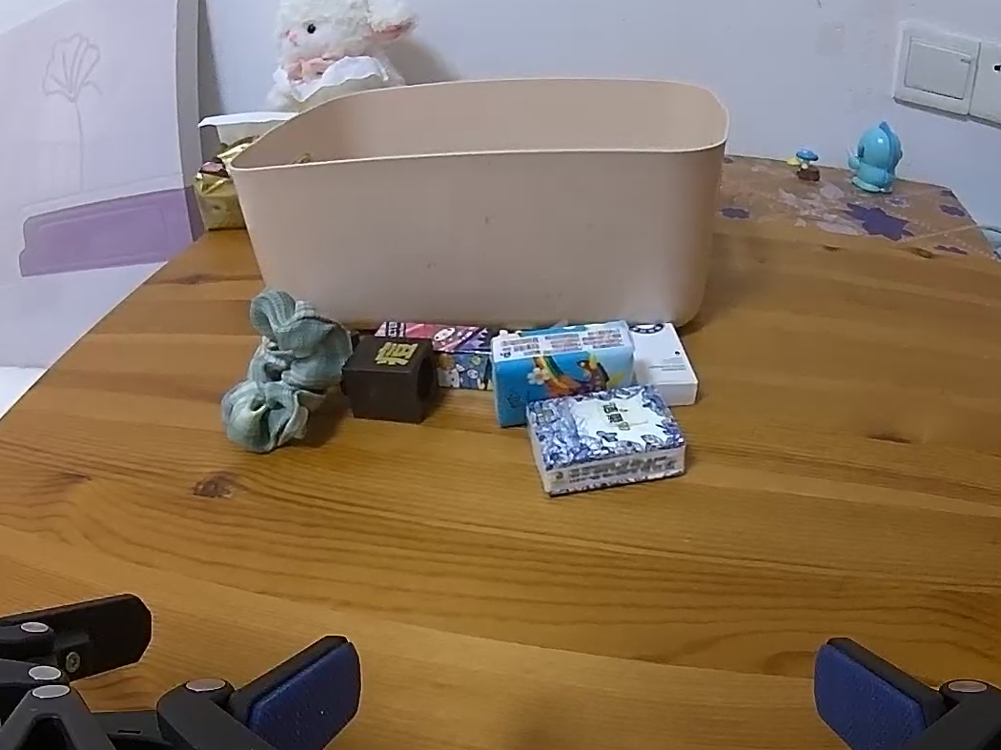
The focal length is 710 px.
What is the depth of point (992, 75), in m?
0.587
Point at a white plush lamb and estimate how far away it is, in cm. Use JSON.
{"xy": [339, 27], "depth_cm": 56.6}
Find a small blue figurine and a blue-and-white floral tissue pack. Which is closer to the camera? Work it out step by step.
Small blue figurine: pixel (874, 160), depth ≈ 62.0 cm
Blue-and-white floral tissue pack: pixel (620, 435), depth ≈ 31.8 cm
Comparison: 31.8 < 62.0
Closer: blue-and-white floral tissue pack
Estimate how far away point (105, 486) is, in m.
0.326
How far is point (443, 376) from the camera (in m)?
0.381
